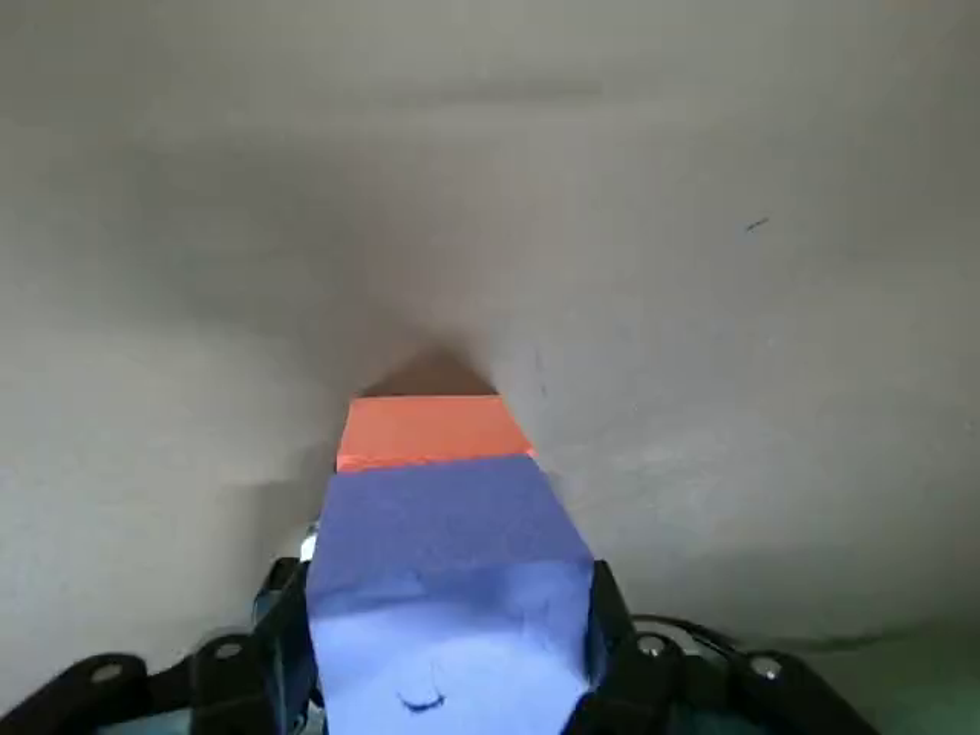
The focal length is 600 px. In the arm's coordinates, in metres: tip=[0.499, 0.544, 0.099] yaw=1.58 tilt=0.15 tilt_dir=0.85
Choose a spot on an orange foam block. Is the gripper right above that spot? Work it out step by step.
Orange foam block: pixel (392, 429)
Spot straight below the gripper: (459, 577)
Offset right in the picture ≈ -0.019 m
Offset up in the picture ≈ 0.026 m
Picture right, in the arm's axes = (cos(yaw), sin(yaw)) = (cos(1.58), sin(1.58)) = (-0.009, 1.000)
Picture up, in the arm's axes = (-sin(yaw), cos(yaw)) = (-1.000, -0.009)
Move = offset right × picture right + offset up × picture up = -0.019 × (-0.009, 1.000) + 0.026 × (-1.000, -0.009) = (-0.026, -0.019) m
Goal = tip + move = (0.499, 0.544) + (-0.026, -0.019) = (0.473, 0.525) m
Distance to move = √((-0.026)² + (-0.019)²) = 0.032 m
Lined up (within 0.02 m)? 0.032 ≥ 0.02, so no
